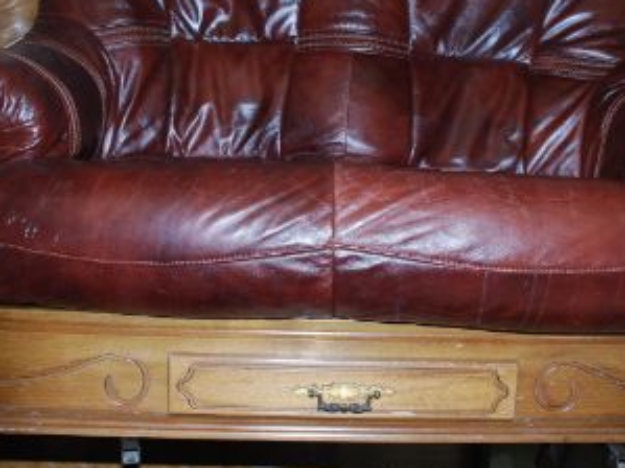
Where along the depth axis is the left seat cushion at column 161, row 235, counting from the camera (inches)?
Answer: 56.0 inches, roughly.
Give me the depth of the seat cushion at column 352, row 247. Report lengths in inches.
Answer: About 56.1 inches from the camera.
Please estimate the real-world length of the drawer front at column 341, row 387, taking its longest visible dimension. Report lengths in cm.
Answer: Best guess, 53.5 centimetres.
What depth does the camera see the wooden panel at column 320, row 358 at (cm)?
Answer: The depth is 150.1 centimetres.
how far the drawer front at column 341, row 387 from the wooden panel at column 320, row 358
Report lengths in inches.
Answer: Somewhere around 2.2 inches.
